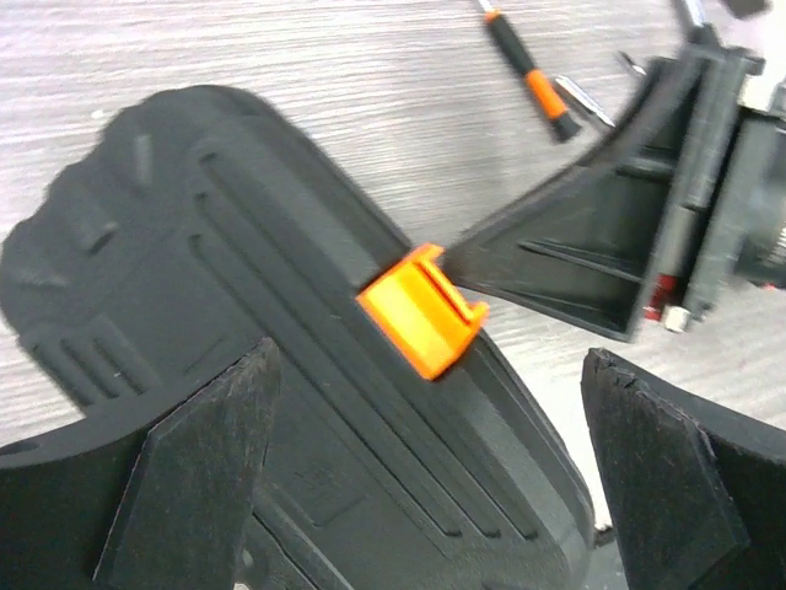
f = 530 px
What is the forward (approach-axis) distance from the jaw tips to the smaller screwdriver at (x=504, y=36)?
0.264 metres
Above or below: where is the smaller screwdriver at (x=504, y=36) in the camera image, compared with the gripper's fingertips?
above
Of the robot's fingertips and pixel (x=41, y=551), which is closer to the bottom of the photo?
pixel (x=41, y=551)
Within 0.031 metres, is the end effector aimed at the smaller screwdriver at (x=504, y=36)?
no
